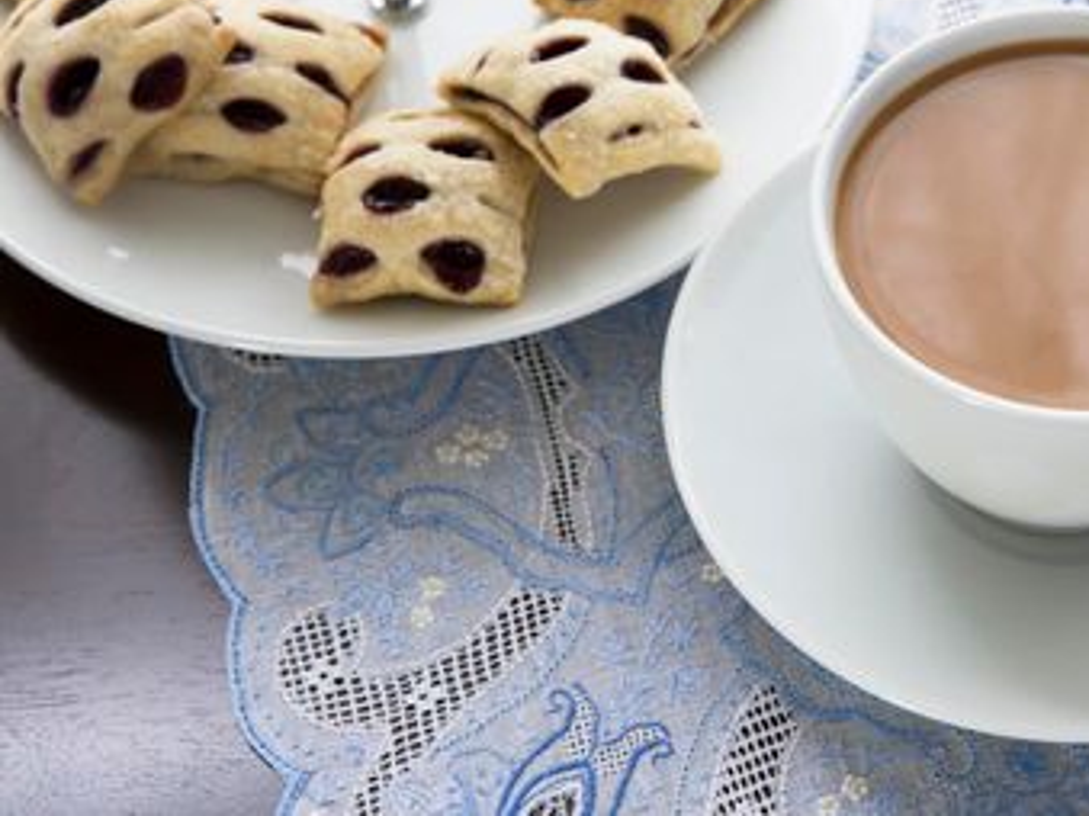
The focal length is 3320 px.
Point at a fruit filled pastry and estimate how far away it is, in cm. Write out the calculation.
Pixel: (586, 104)
Opposite edges: (448, 72), (717, 146)
Size in the image = sqrt((717 - 448)**2 + (146 - 72)**2) = 279 px
Physical size ~ 5.7 cm
Depth = focal length * physical size / size in the image = 3320 * 5.7 / 279 = 67.8 cm
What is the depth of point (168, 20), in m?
0.674
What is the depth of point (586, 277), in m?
0.675
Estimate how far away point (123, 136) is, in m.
0.675
